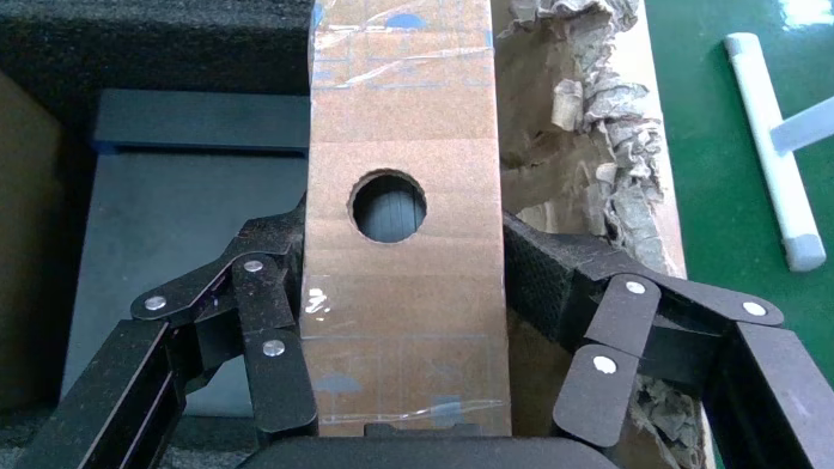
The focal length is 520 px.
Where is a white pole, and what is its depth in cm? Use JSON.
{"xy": [801, 237], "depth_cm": 120.7}
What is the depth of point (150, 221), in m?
0.385
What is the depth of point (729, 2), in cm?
146.1
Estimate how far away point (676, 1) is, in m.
1.441
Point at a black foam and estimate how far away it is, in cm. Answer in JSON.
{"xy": [121, 19], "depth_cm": 31.1}
